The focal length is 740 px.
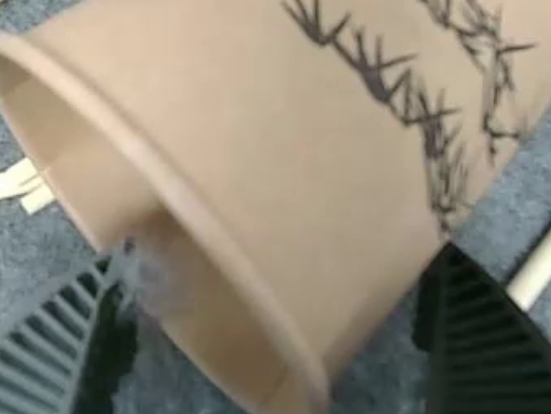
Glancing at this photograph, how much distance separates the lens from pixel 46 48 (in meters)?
0.08

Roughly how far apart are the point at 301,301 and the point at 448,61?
39 mm

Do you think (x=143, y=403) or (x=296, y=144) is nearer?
(x=296, y=144)

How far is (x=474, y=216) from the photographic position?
174mm

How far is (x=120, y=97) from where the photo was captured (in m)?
0.08

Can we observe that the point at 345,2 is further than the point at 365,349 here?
No

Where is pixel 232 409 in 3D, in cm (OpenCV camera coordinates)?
(-0.9, 4.1, 15.4)

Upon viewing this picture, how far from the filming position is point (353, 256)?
0.304 feet

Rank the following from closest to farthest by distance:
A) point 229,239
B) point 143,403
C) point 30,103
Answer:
point 229,239
point 30,103
point 143,403

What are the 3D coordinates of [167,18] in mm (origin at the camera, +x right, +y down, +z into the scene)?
(-13, -23, 87)

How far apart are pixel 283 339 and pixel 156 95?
0.103ft

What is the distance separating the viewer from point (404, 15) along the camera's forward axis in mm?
98

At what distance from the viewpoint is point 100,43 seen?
0.08 meters

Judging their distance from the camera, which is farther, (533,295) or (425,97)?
(533,295)

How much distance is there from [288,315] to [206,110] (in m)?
0.03

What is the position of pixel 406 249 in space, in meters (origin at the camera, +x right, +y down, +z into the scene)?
(0.017, 0.005, 0.100)

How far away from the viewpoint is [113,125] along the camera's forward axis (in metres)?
0.08

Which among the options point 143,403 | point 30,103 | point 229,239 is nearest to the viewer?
point 229,239

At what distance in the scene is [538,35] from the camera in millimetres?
112

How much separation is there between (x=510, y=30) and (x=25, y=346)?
0.08m

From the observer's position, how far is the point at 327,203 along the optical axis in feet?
0.29

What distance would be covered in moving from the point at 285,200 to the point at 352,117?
1.5 cm

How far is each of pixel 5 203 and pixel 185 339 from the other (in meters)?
0.05
